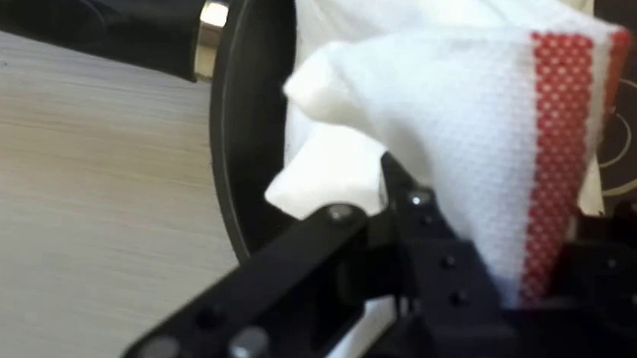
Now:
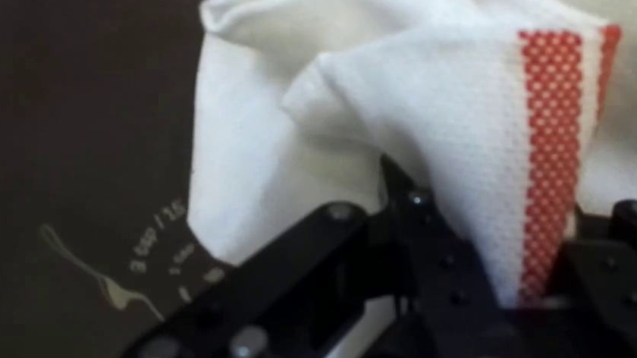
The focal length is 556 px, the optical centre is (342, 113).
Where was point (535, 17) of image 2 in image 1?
moved
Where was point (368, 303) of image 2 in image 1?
moved
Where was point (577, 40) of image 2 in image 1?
moved
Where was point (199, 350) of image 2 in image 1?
on the gripper
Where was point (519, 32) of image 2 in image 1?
moved
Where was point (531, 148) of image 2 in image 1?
moved
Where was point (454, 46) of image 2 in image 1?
moved
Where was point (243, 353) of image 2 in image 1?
on the gripper
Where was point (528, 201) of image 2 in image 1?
moved
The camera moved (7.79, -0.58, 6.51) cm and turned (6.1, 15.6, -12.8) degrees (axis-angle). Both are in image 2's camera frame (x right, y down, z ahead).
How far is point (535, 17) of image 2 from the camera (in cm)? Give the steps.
Same point in image 1: it moved, so can't triangulate
Depth by eye ≈ 11.1 cm
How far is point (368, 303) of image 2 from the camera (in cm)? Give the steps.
Same point in image 1: it moved, so can't triangulate
Depth by eye ≈ 12.3 cm
